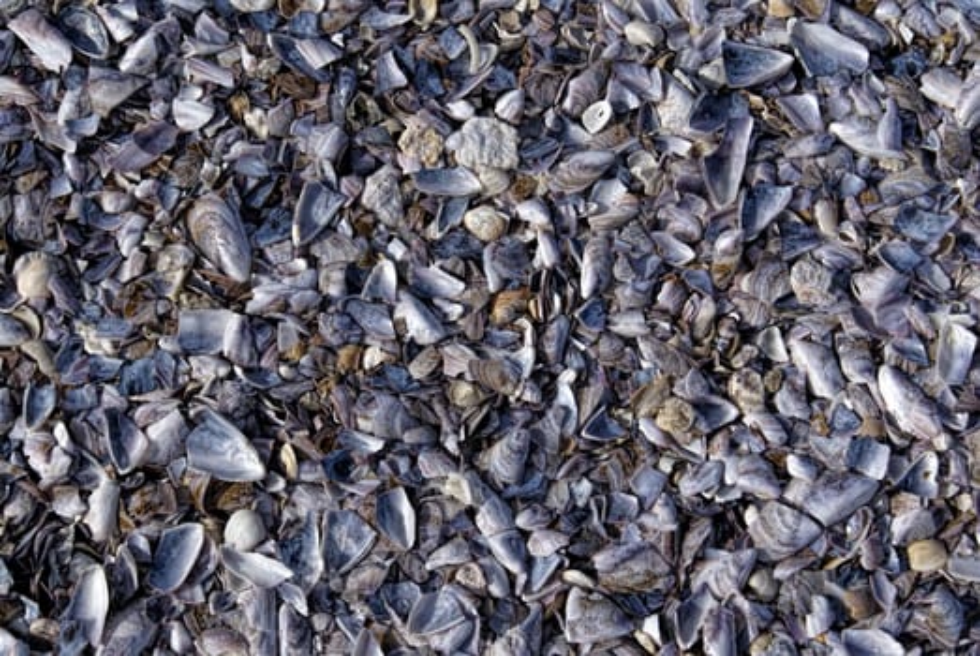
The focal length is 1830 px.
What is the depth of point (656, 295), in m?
0.90
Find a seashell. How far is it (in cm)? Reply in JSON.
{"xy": [727, 162], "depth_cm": 89.9}
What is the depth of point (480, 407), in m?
0.88
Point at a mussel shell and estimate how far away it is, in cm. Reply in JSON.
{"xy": [222, 237], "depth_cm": 88.7}
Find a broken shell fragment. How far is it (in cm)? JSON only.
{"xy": [223, 450], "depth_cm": 87.4}
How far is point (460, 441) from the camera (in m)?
0.88
